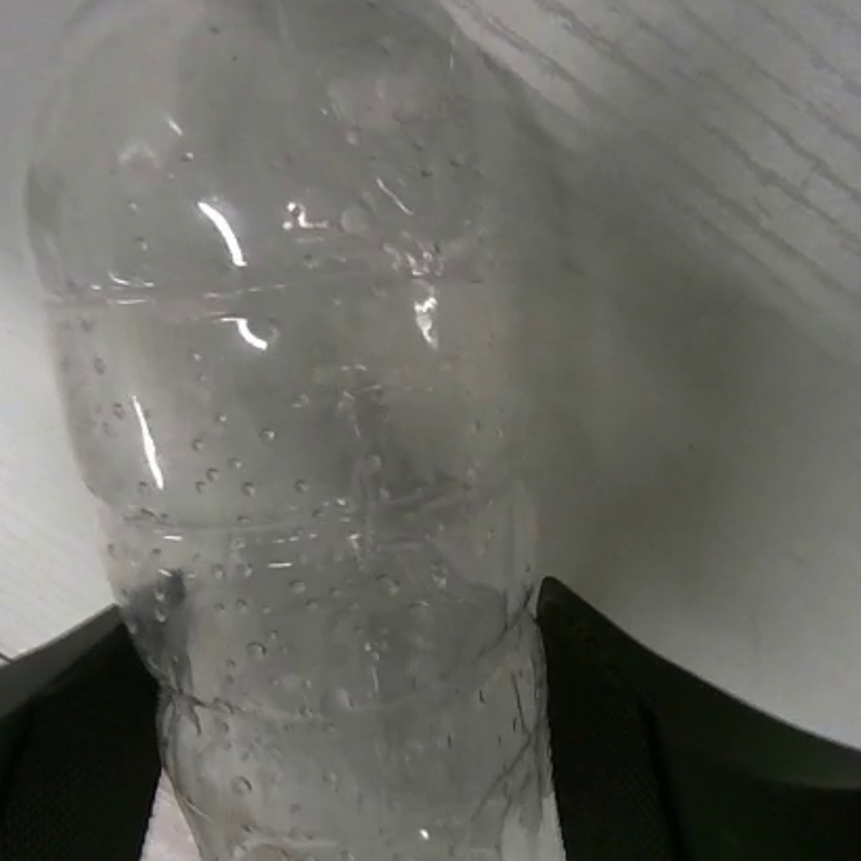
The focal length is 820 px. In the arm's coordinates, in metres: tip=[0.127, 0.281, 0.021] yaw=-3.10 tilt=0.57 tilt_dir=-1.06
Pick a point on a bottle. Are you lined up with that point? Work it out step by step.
Bottle: at (281, 183)
Where the gripper would land: (361, 592)
Gap right in the picture ≈ -0.007 m
Gap up in the picture ≈ 0.069 m
Picture right, in the arm's axes = (cos(yaw), sin(yaw)) = (cos(-3.10), sin(-3.10)) = (-0.999, -0.042)
Picture up, in the arm's axes = (-sin(yaw), cos(yaw)) = (0.042, -0.999)
Move = gap right × picture right + gap up × picture up = -0.007 × (-0.999, -0.042) + 0.069 × (0.042, -0.999) = (0.010, -0.069) m
Goal = tip + move = (0.127, 0.281) + (0.010, -0.069) = (0.137, 0.212) m
Distance to move = √(0.010² + (-0.069)²) = 0.070 m
Lined up (within 0.02 m)? 0.070 ≥ 0.02, so no
